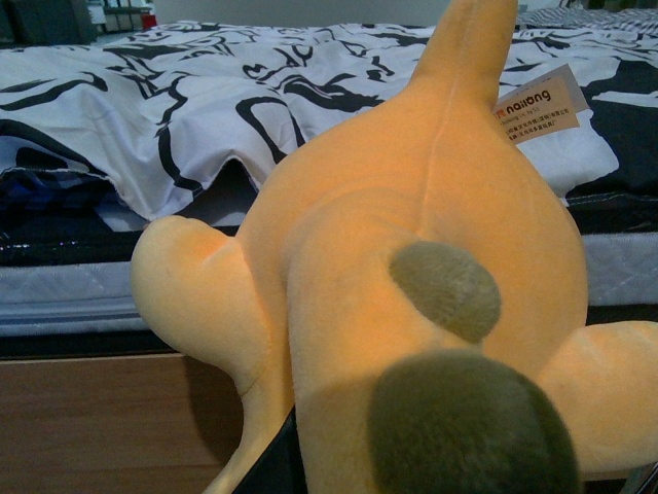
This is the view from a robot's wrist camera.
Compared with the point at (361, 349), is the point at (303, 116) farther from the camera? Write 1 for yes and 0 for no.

1

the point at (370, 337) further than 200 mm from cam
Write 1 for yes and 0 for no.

0

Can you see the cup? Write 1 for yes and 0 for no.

0

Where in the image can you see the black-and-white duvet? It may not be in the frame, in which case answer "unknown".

(196, 93)

